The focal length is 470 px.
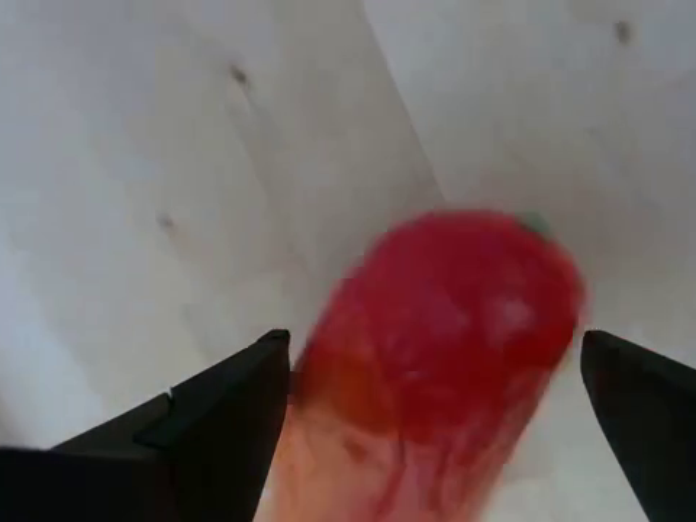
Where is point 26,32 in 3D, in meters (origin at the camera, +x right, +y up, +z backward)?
(-0.096, 0.068, -0.150)

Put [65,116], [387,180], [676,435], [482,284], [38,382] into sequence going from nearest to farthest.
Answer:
[676,435], [482,284], [387,180], [65,116], [38,382]

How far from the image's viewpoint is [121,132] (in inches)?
5.88

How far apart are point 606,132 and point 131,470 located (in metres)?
0.12

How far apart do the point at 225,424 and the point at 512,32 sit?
0.11m

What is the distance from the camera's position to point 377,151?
13.1 cm

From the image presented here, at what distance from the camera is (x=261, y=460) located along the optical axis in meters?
0.09

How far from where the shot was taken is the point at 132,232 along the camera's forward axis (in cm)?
15.6

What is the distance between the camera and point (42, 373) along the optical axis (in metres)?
0.18

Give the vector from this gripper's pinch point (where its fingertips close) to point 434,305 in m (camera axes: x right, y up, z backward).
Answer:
(0.000, 0.010, 0.000)

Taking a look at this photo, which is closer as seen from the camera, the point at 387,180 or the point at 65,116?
the point at 387,180

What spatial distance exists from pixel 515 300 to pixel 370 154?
5.7cm

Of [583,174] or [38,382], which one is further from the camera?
[38,382]

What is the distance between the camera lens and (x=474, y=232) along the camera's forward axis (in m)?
0.11

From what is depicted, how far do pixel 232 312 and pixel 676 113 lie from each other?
13.7 centimetres

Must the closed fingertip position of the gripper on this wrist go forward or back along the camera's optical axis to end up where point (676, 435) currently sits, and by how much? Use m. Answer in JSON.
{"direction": "back", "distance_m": 0.038}

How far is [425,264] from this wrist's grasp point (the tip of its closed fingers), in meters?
0.02

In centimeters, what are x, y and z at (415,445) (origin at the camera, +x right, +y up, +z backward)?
(1.6, -4.3, -10.8)

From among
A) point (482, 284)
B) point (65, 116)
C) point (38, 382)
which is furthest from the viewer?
point (38, 382)

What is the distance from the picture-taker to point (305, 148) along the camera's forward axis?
136mm

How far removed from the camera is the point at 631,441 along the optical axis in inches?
3.25

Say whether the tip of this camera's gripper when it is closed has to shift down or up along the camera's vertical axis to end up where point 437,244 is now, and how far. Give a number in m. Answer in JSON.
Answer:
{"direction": "up", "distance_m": 0.024}

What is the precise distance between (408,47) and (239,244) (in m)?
0.07

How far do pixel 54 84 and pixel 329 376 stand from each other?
0.12 meters

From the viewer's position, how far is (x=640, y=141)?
0.11m

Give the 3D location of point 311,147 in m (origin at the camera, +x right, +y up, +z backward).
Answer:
(-0.010, 0.032, -0.135)

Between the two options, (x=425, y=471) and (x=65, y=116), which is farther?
(x=65, y=116)
